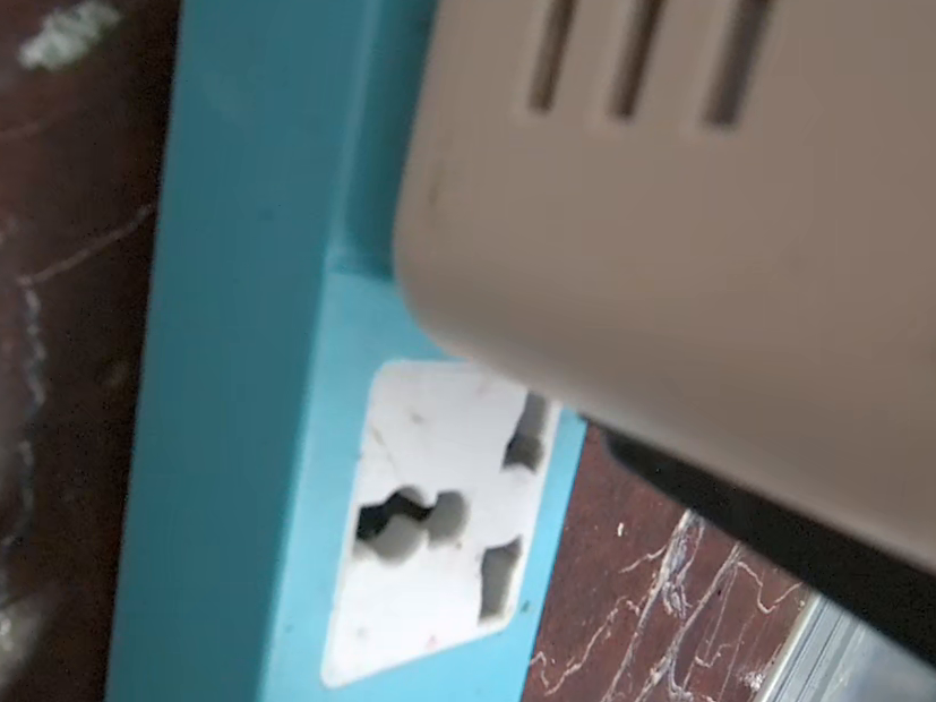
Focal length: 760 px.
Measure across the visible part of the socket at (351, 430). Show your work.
Real span ~ 5.4 cm
Endpoints: (138, 407), (579, 456)
Span in the image = sqrt((579 - 138)**2 + (456 - 407)**2) = 444 px
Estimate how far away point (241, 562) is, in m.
0.077
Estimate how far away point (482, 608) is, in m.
0.098
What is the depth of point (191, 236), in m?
0.079
